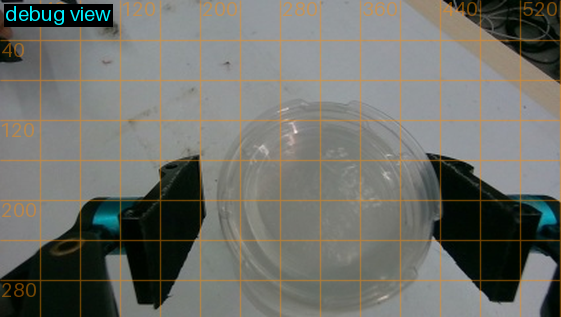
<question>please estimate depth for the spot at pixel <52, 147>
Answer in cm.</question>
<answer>About 27.6 centimeters</answer>
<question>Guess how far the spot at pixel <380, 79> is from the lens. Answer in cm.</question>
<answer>About 31.2 centimeters</answer>
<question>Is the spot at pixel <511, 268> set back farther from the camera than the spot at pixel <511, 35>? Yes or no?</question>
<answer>No</answer>
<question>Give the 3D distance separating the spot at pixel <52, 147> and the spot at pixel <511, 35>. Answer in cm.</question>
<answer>About 162.1 centimeters</answer>
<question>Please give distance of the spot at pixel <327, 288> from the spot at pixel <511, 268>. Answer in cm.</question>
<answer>About 4.7 centimeters</answer>
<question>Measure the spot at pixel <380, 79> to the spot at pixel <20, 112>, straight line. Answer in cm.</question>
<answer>About 37.9 centimeters</answer>
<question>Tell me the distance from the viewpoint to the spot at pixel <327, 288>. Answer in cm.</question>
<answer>About 8.6 centimeters</answer>
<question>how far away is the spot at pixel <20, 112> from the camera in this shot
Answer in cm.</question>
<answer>About 29.4 centimeters</answer>
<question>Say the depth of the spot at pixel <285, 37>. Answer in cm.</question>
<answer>About 34.2 centimeters</answer>
